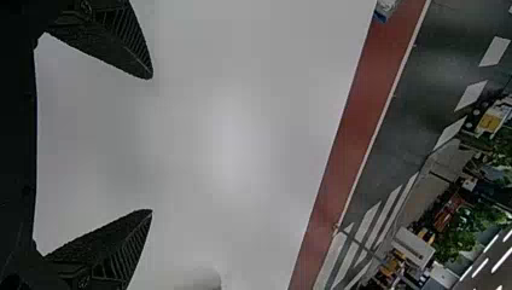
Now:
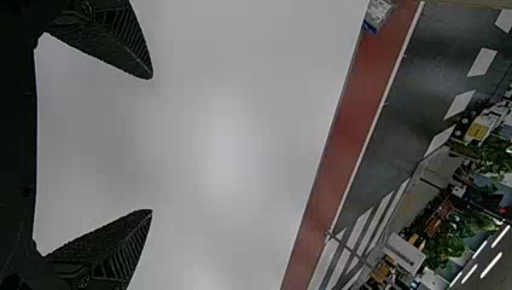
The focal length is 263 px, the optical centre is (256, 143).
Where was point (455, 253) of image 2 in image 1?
[466, 247]
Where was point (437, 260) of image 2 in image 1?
[447, 254]
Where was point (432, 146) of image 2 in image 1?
[442, 139]
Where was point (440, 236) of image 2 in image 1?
[449, 230]
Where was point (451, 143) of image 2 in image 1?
[461, 135]
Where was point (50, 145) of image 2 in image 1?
[60, 123]
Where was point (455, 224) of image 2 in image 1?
[466, 218]
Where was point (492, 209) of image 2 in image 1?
[504, 203]
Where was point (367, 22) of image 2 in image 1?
[377, 11]
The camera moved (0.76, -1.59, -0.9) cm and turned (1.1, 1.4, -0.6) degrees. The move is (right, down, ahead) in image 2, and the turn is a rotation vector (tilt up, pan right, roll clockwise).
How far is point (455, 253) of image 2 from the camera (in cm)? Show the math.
Same point in image 1: (466, 247)
Lens distortion: small
Without the rotation = (466, 247) rotated by (-1.1, -1.4, 0.6) degrees = (456, 253)
Parallax in x = 456 - 455 = 1 px, too small to triangulate
Depth ≈ 863.7 cm
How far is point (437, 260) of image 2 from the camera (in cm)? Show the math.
Same point in image 1: (447, 254)
Lens distortion: small
Without the rotation = (447, 254) rotated by (-1.1, -1.4, 0.6) degrees = (438, 260)
Parallax in x = 438 - 437 = 1 px, too small to triangulate
Depth ≈ 834.4 cm
